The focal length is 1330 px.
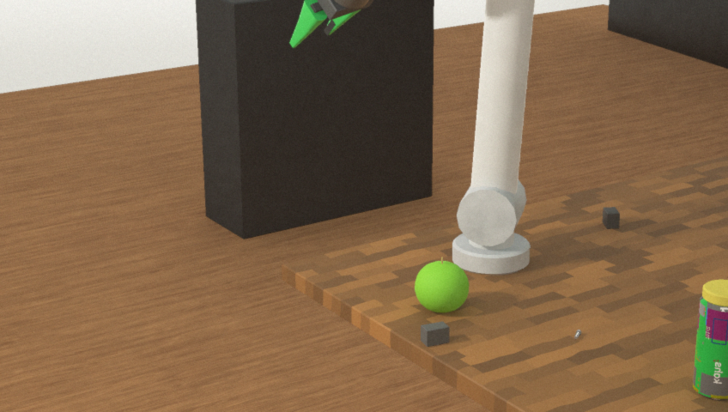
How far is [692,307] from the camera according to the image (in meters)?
2.012

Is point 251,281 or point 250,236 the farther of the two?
point 250,236

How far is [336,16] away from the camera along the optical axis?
2031mm

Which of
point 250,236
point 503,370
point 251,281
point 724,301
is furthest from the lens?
point 250,236

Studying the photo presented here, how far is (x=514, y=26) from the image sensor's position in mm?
2023

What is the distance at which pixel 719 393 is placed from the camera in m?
1.720

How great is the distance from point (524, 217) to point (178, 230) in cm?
224.2

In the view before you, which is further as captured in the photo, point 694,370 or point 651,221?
point 651,221

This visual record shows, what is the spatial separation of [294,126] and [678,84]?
2.581 meters

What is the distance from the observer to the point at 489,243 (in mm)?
2128

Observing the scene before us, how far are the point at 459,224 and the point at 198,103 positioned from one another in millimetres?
3994

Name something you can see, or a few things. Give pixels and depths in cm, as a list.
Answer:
- block [434,334]: 188.6 cm

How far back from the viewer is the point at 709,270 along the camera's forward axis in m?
2.151

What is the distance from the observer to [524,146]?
209.89 inches

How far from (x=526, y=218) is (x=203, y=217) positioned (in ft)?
7.643

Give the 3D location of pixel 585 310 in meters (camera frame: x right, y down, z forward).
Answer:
(0.334, 0.157, 2.006)

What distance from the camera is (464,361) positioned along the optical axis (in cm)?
184.3

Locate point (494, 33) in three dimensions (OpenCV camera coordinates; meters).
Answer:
(0.199, -0.264, 2.035)
